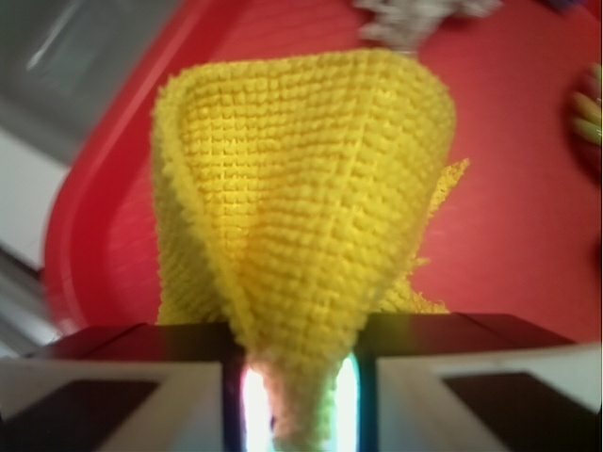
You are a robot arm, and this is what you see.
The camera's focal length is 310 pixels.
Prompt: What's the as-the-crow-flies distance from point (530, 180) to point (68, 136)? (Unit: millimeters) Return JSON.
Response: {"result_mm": 216}

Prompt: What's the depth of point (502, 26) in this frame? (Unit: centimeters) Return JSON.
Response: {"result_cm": 13.7}

